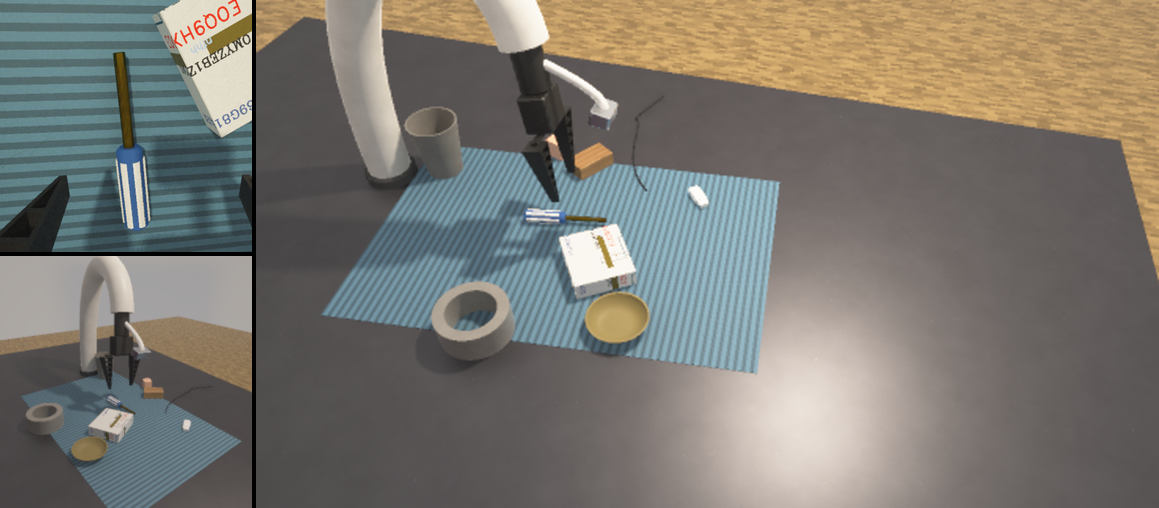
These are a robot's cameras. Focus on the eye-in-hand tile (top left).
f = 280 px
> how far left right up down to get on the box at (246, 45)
right by 64 millimeters; up by 56 millimeters
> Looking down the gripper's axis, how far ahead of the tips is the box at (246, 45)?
78 millimeters
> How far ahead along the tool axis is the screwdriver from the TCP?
63 millimeters
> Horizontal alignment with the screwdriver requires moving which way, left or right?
left
